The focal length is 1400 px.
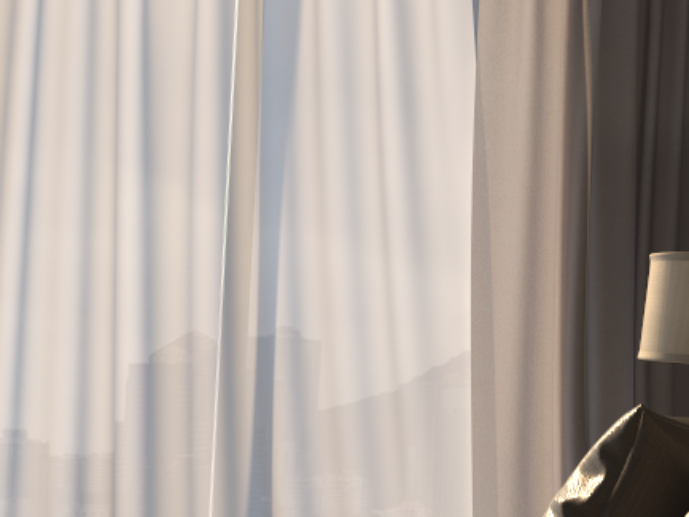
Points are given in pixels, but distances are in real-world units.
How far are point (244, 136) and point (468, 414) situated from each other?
38.4 inches

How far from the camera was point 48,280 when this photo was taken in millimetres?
3743

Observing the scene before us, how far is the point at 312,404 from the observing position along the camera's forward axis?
3.86 meters

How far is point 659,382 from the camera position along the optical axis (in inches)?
156

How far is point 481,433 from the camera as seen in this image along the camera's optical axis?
12.9 ft

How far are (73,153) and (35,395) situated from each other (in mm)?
616

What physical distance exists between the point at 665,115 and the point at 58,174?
1.68 m

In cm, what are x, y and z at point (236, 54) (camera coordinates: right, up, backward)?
(-27, 53, -383)

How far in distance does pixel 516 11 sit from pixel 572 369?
1.02 meters

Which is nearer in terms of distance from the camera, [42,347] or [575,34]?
[42,347]

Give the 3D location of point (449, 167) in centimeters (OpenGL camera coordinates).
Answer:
(29, 25, -397)

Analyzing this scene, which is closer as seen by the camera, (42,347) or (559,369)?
(42,347)

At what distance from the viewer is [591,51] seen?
13.0 feet

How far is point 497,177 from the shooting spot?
156 inches

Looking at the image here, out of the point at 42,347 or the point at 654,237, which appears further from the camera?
the point at 654,237

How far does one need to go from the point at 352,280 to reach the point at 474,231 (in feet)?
1.20

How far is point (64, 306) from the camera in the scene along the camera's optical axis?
3.77 metres

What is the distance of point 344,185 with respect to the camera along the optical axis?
3.92 metres

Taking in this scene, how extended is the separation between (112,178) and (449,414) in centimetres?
109

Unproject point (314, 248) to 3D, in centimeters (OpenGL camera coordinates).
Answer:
(-7, 2, -387)

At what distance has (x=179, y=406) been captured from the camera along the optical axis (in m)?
3.76
